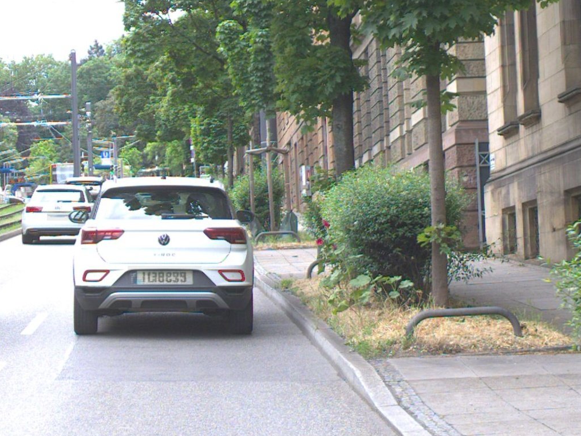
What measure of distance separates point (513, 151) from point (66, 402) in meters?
17.8

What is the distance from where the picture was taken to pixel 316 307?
70.0 ft

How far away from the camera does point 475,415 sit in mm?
12473

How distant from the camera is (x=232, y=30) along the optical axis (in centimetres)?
4792

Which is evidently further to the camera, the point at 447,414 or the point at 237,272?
the point at 237,272

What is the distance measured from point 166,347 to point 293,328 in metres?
2.64

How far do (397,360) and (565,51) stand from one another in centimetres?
1195

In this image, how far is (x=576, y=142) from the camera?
2568 centimetres

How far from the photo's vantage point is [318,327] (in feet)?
64.8

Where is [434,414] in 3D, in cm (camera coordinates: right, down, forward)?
(91, 124, 1255)

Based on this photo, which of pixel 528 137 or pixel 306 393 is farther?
pixel 528 137

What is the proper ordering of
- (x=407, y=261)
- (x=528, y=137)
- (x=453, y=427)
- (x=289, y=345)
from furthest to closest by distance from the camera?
(x=528, y=137) → (x=289, y=345) → (x=407, y=261) → (x=453, y=427)

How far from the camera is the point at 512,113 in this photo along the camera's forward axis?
30.6 meters

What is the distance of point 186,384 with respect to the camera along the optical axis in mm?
15065

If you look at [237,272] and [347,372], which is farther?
[237,272]

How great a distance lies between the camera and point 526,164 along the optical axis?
2955cm

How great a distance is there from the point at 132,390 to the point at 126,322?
4.26m

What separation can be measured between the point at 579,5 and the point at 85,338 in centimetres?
901

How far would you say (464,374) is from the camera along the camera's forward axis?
14.1 m

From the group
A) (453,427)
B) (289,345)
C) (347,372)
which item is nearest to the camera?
(453,427)

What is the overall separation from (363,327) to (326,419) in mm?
4964

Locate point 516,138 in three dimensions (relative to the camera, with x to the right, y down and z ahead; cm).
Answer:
(345, -121, 3021)

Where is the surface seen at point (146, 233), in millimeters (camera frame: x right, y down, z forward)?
(-1329, 144, 18158)
